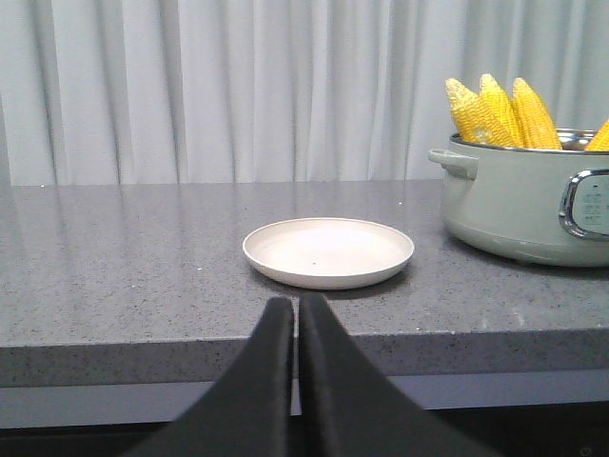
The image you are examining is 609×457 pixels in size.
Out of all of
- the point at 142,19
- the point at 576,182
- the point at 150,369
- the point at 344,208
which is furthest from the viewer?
the point at 142,19

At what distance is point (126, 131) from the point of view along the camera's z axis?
99.8cm

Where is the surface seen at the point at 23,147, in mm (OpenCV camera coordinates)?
(-564, -125, 988)

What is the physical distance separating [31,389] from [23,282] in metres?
0.151

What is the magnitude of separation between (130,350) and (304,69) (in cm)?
71.6

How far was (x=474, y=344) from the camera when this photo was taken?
1.341 ft

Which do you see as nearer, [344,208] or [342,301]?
[342,301]

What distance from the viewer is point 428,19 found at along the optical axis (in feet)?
3.082

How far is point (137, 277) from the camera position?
1.732 ft

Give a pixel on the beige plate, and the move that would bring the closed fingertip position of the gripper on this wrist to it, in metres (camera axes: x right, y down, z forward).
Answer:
[328,252], offset (0.042, 0.026, 0.454)

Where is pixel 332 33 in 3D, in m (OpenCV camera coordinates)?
(0.076, -0.343, 0.938)

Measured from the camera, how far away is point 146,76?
94.8cm

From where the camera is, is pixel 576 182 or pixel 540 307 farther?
pixel 576 182

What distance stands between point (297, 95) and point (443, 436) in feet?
3.151

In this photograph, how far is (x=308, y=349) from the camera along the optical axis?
0.090 meters

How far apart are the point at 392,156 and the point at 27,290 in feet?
2.440

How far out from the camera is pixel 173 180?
101.1 cm

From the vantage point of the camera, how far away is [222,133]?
986 millimetres
